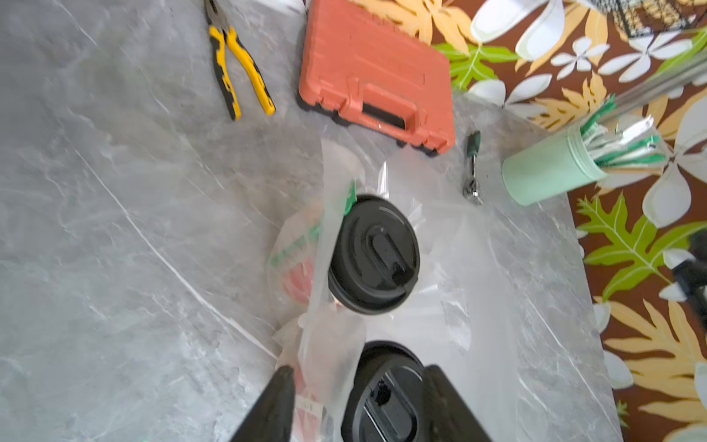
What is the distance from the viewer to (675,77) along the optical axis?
0.623m

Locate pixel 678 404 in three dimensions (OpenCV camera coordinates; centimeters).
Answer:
(61.0, 32.3, 57.7)

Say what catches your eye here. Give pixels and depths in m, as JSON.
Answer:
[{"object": "milk tea cups", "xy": [389, 419], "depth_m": 0.200}]

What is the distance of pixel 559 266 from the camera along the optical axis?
2.145 ft

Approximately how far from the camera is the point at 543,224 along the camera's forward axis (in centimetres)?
66.8

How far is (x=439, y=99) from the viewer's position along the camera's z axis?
1.698ft

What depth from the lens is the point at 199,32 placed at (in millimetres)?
406

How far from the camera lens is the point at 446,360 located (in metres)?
0.452

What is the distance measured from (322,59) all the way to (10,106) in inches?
13.01

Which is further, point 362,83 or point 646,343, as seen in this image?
point 646,343

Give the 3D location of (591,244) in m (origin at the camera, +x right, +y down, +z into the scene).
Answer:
(0.582, 0.052, 0.743)

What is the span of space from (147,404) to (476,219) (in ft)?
1.720

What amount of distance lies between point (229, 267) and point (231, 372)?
4.01 inches

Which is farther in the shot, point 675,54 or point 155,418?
point 675,54

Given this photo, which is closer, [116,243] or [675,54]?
[116,243]

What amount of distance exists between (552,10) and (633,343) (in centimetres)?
64.8

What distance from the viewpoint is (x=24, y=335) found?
10.36 inches

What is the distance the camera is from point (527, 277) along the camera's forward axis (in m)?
0.592
